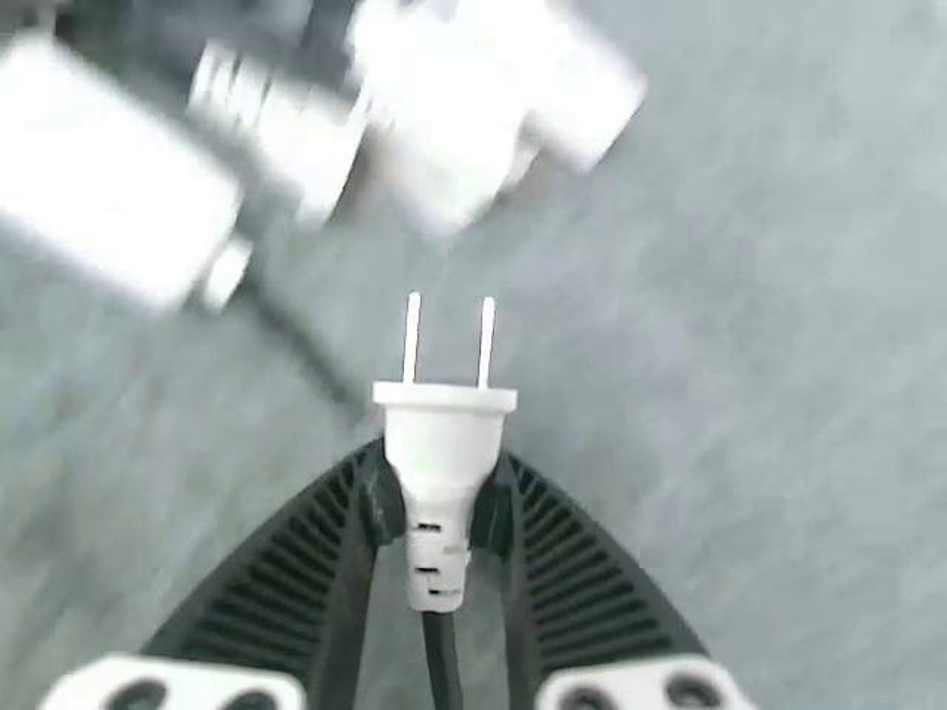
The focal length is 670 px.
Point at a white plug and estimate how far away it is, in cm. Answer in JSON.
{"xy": [441, 428], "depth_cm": 11.5}
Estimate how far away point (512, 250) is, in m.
0.21
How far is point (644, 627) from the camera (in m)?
0.09
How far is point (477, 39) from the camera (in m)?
0.20
